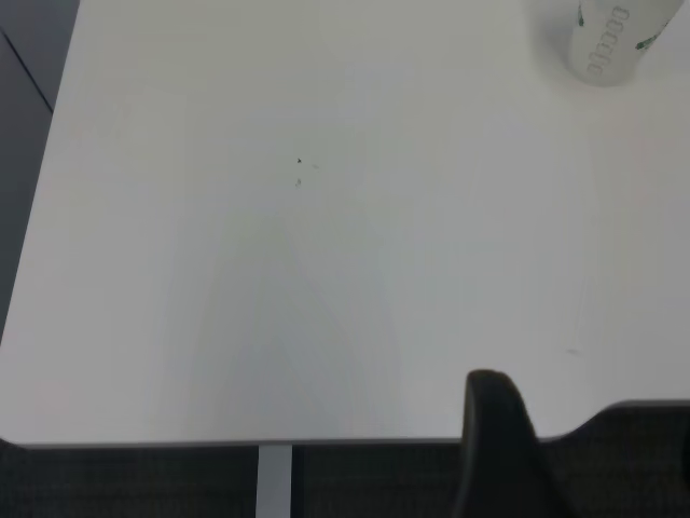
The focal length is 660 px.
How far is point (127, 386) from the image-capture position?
18.83 inches

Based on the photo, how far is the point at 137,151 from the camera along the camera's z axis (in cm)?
57.0

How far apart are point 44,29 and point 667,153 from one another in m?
1.08

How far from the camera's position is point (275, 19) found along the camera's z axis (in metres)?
0.63

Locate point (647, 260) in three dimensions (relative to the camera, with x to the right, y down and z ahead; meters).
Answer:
(0.228, -0.005, 0.514)

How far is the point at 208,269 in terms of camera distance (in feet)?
1.70

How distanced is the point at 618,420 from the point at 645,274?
0.95 meters

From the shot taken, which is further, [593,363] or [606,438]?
[606,438]

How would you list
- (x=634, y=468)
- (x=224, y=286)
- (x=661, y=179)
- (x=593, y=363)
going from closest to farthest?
(x=593, y=363) → (x=224, y=286) → (x=661, y=179) → (x=634, y=468)

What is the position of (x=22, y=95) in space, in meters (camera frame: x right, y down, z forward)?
(-0.590, -0.307, 1.192)

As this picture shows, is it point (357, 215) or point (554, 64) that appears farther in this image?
point (554, 64)

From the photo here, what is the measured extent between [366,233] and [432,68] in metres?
0.18

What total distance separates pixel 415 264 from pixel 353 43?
23.6 centimetres

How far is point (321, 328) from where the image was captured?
495 mm

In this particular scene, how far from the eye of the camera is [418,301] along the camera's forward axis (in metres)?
0.50

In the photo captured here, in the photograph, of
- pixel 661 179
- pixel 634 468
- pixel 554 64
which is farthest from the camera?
pixel 634 468

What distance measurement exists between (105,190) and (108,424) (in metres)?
0.20

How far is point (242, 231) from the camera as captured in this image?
53.3 cm

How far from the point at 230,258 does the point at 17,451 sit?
1115 mm

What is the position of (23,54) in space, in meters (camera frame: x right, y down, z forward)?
(-0.579, -0.374, 1.173)

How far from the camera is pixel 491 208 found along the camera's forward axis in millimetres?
537

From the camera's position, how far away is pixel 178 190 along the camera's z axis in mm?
552

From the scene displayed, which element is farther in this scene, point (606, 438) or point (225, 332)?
point (606, 438)
